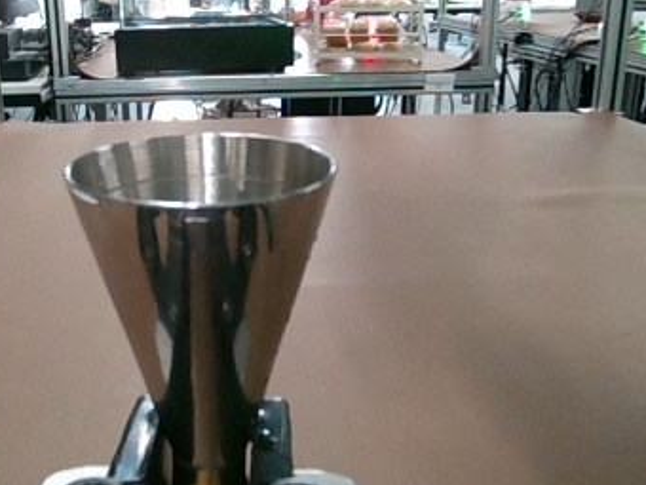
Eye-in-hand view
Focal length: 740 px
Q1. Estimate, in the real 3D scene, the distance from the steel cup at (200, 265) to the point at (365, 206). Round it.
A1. 76cm

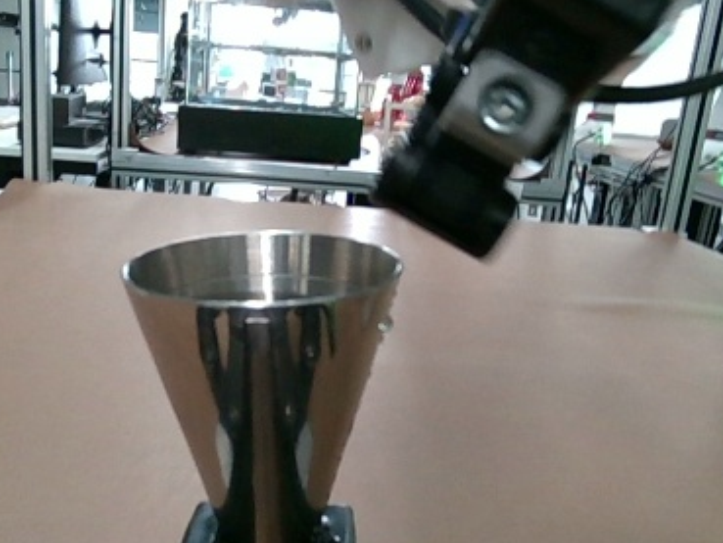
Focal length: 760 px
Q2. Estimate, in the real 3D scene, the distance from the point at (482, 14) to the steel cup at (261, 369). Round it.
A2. 10cm

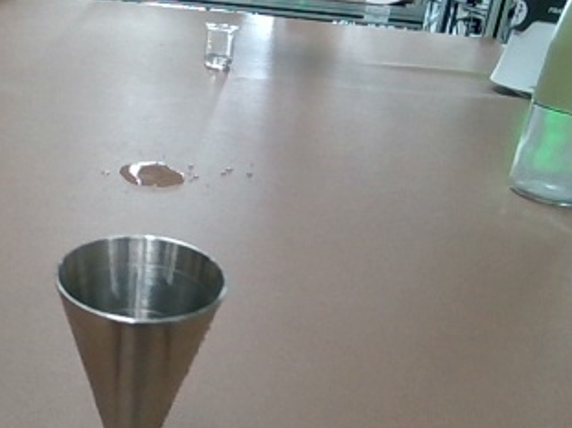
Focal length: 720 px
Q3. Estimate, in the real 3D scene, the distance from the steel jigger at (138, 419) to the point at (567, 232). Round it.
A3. 50cm

